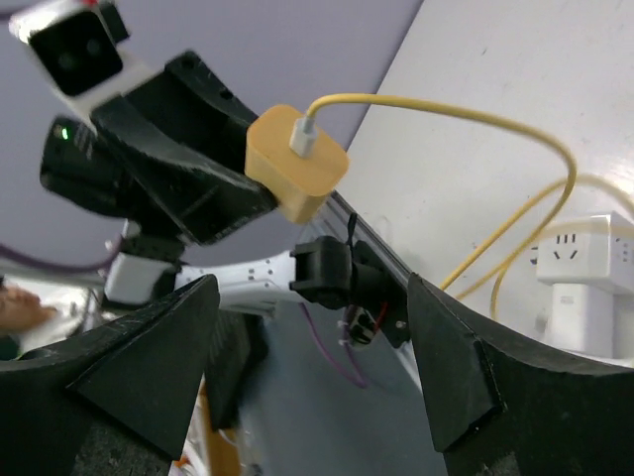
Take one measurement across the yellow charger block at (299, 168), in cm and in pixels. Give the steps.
Actual span ≈ 4.6 cm
Opposite edges: (253, 122), (327, 196)
Span in pixels = √((327 - 253)² + (196 - 122)²) = 105 px
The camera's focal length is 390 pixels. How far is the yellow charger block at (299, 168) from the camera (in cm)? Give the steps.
Depth = focal length × actual span / span in pixels = 390 × 4.6 / 105 = 17.1 cm
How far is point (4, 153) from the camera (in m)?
0.59
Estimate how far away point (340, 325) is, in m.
0.66
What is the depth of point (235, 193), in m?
0.20
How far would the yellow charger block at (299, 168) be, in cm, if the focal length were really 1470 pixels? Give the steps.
Depth = focal length × actual span / span in pixels = 1470 × 4.6 / 105 = 64.4 cm
